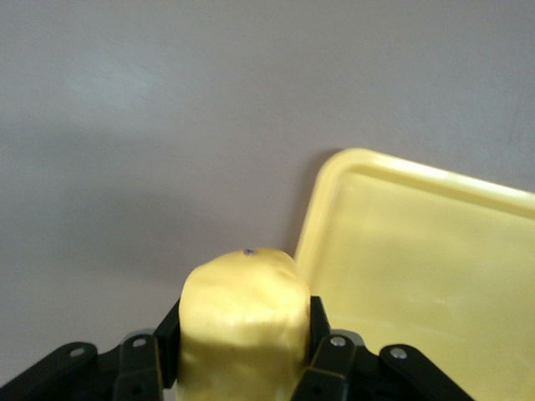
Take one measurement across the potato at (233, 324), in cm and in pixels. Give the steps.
Actual size ≈ 5.0 cm
Endpoints: (179, 323), (308, 326)
Size in pixels = √((308 - 179)² + (326 - 323)²) = 129 px
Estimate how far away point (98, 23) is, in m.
0.305
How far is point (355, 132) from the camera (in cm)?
30.8
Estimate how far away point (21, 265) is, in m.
0.358
